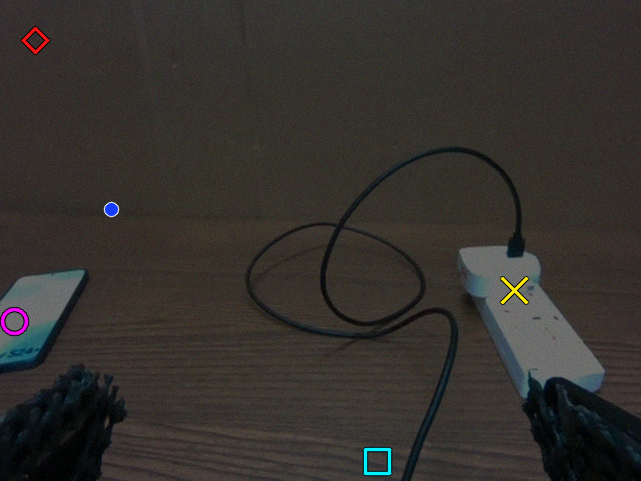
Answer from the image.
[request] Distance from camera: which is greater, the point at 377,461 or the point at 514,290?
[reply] The point at 514,290
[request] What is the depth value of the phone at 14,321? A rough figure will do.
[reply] 42 centimetres
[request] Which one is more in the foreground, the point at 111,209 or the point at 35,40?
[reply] The point at 35,40
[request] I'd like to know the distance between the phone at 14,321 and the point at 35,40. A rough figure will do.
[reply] 40 centimetres
